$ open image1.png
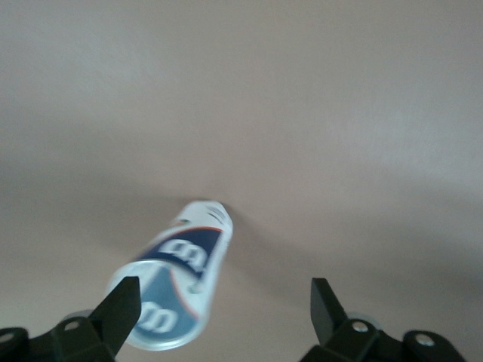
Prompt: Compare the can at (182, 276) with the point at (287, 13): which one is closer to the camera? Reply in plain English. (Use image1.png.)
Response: Comparing the can at (182, 276) with the point at (287, 13), the nearer to the camera is the can at (182, 276).

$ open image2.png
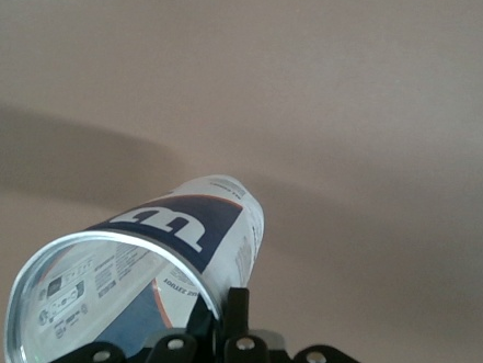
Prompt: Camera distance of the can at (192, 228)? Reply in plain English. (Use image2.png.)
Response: The can at (192, 228) is at a depth of 16 cm.

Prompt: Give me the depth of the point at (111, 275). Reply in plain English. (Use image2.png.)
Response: The camera is separated from the point at (111, 275) by 21 cm.

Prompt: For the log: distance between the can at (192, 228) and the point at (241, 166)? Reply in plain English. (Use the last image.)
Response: Measured point to point, the can at (192, 228) and the point at (241, 166) are 29 cm apart.

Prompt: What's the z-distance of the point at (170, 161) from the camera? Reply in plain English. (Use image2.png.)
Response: The estimated depth of the point at (170, 161) from the camera is 43 cm.

